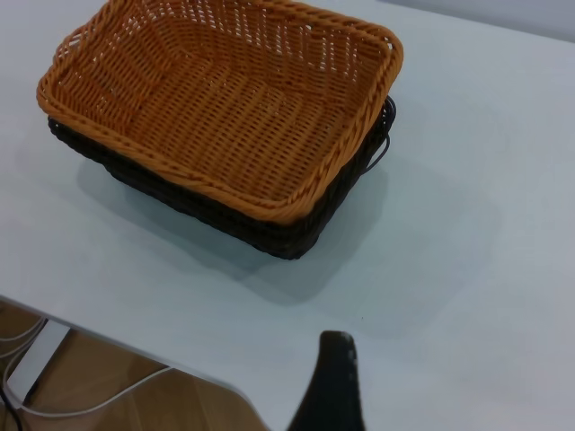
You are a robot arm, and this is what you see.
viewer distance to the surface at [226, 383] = 48 cm.
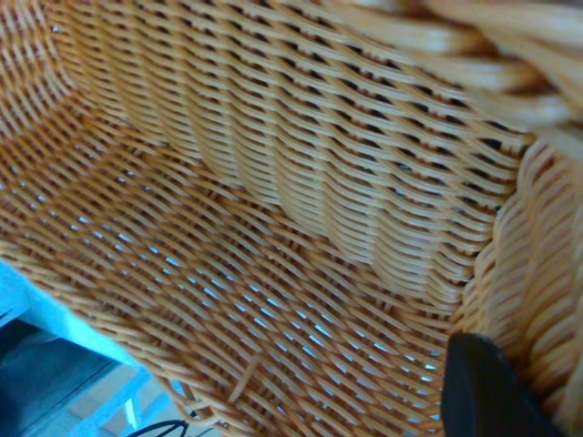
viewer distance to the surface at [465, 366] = 11 cm.
